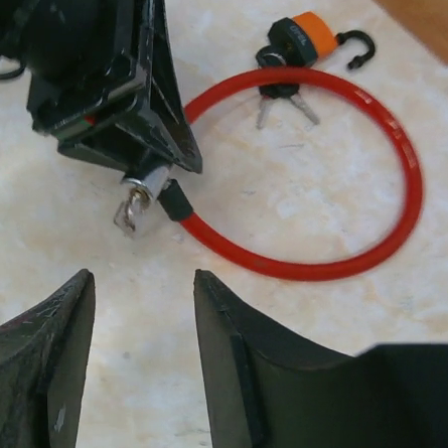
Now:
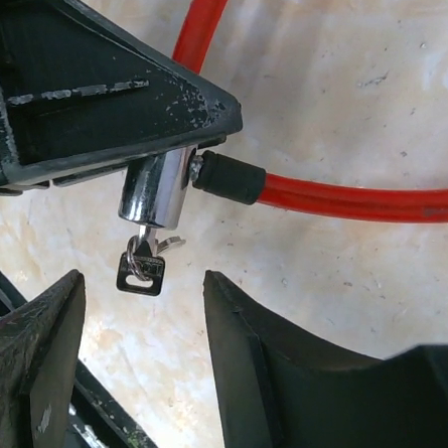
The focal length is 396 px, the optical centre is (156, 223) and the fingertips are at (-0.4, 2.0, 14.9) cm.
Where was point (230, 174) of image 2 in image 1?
[180, 198]
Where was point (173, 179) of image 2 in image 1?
[158, 182]
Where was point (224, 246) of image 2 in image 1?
[129, 253]
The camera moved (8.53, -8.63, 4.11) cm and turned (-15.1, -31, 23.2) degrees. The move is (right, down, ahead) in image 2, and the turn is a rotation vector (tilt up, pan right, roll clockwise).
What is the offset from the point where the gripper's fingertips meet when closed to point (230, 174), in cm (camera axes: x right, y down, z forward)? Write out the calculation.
Same point in image 1: (180, 198)
Lens distortion: small
Without the rotation = (180, 198) rotated by (15.1, 31, -23.2) degrees = (390, 11)
Disparity in y = 11 - 174 = -163 px
Pixels from centre = 11 - 223 = -212 px
Depth = (focal length * move down - pixels from centre * move ahead) / disparity = (396 * (-8.63) - (-212) * 4.11) / (-163) = (-3417.48 - (-871.32)) / (-163) = -2546.16 / (-163) = 15.6 cm
Right of the camera = (x - centre x) * depth / focal length = (230 - 156) * 15.6 / 396 = 2.9 cm
Down from the camera = (y - centre y) * depth / focal length = (174 - 223) * 15.6 / 396 = -1.9 cm
From the fingertips = (right, down, depth) - fingertips = (2.9, -1.9, 15.6) - (-0.4, 2.0, 14.9) = (3.3, -3.9, 0.7) cm
Between the fingers? no
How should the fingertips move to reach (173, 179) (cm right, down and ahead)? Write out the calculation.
Same point in image 1: (158, 182)
Lens distortion: small
Without the rotation = (158, 182) rotated by (15.1, 31, -23.2) degrees = (353, 8)
Disparity in x = 353 - 173 = 180 px
Pixels from centre = 353 - 156 = 197 px
Depth = (focal length * move right - pixels from centre * move ahead) / disparity = (396 * 8.53 - 197 * 4.11) / 180 = (3377.88 - 809.67) / 180 = 2568.21 / 180 = 14.3 cm
Right of the camera = (x - centre x) * depth / focal length = (173 - 156) * 14.3 / 396 = 0.6 cm
Down from the camera = (y - centre y) * depth / focal length = (179 - 223) * 14.3 / 396 = -1.6 cm
From the fingertips = (right, down, depth) - fingertips = (0.6, -1.6, 14.3) - (-0.4, 2.0, 14.9) = (1.0, -3.6, -0.6) cm
Between the fingers? no
